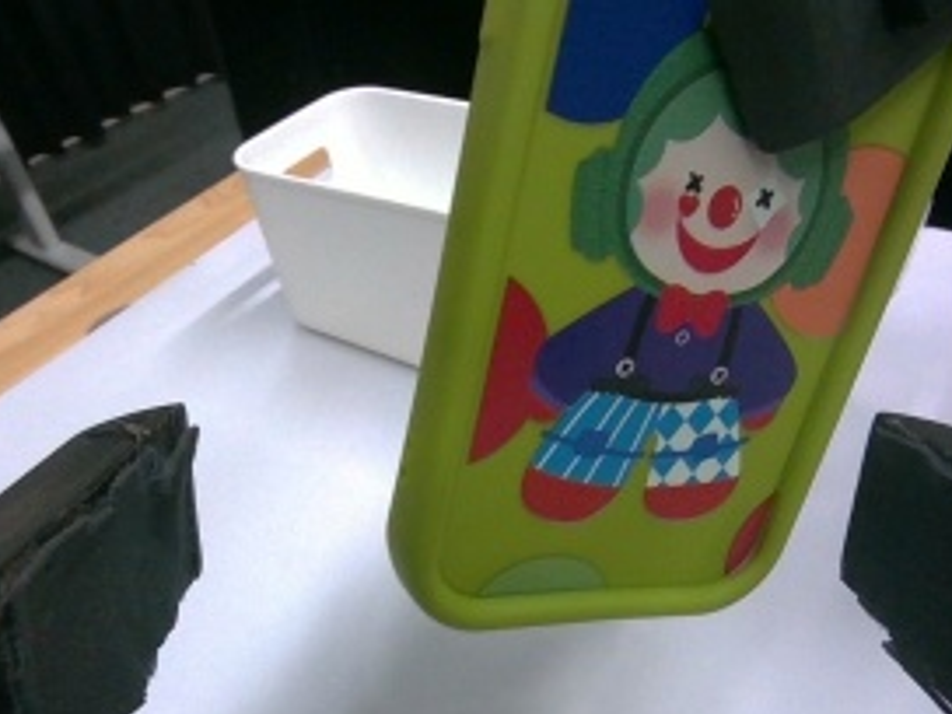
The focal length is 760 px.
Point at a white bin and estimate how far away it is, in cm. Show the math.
Location: (351, 166)
Edge pixels: (316, 327), (359, 90)
Size in pixels = sqrt((359 - 316)**2 + (327 - 90)**2) = 241 px
Actual size ~ 12.5 cm
Distance from the camera = focal length * actual size / size in pixels = 760 * 12.5 / 241 = 39.4 cm
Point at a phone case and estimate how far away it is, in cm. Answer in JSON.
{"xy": [670, 264], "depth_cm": 11.0}
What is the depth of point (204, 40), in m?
2.397
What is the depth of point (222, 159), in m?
2.061
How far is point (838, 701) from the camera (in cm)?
23.8
